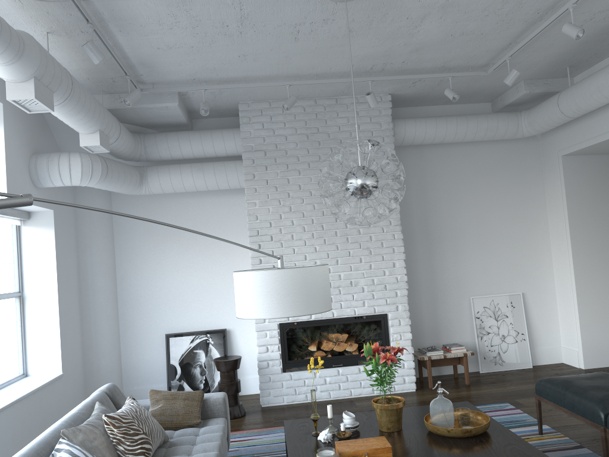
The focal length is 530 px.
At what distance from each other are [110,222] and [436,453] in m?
4.47

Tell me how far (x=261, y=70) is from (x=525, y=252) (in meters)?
3.88

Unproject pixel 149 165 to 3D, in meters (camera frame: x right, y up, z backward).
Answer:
(-1.79, 0.73, -6.11)

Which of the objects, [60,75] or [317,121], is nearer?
[60,75]

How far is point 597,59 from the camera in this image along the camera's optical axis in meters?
5.20

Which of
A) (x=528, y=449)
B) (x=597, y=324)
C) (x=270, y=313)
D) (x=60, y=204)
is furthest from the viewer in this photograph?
(x=597, y=324)

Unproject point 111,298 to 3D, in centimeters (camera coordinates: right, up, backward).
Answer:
(-215, -78, -588)

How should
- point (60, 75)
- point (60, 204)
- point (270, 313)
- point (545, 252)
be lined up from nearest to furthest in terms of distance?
1. point (60, 204)
2. point (270, 313)
3. point (60, 75)
4. point (545, 252)

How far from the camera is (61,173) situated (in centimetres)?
468

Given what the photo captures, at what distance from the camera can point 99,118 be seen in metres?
4.34

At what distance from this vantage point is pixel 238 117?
6.23 metres

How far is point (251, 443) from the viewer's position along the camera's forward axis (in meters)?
4.36

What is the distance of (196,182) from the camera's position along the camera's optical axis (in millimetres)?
5685

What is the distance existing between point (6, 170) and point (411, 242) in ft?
14.0

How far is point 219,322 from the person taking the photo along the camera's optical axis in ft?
19.9

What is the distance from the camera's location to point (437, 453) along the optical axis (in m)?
2.83

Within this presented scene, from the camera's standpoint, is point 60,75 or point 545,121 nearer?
point 60,75

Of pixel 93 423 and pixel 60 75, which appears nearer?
pixel 93 423

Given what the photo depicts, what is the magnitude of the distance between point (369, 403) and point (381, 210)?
261cm

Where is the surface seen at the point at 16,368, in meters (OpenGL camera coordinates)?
(-17.47, -8.47, -32.04)

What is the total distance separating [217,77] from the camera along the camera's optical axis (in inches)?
191

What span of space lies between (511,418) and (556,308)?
241 cm

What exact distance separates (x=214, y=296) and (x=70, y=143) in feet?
7.37
